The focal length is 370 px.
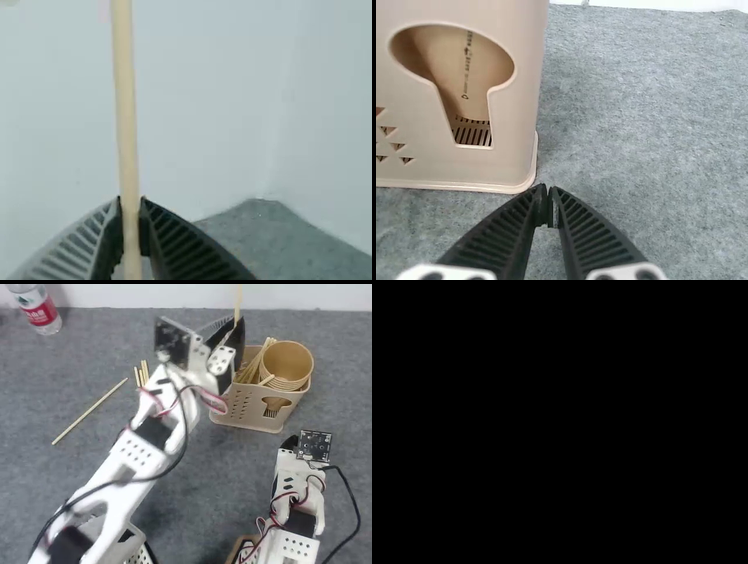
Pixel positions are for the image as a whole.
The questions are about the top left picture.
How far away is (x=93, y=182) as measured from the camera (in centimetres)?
50.6

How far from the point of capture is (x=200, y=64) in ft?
1.938

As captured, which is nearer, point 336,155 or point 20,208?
point 20,208

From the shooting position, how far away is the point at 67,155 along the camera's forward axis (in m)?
0.465

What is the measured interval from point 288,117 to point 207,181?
8.82 inches

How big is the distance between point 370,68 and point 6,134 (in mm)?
579

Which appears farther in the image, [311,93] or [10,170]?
[311,93]

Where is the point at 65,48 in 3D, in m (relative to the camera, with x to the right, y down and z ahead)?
(-0.138, -0.105, 0.419)

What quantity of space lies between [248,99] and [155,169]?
0.754 ft

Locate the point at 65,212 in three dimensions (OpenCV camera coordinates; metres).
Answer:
(-0.162, 0.097, 0.491)

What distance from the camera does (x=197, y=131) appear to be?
0.636 m

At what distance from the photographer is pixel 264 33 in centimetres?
66.9

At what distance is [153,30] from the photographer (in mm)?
511

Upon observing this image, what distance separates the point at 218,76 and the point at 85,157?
0.266 meters

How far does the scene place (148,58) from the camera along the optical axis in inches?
20.48

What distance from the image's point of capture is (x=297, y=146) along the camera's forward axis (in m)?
0.779
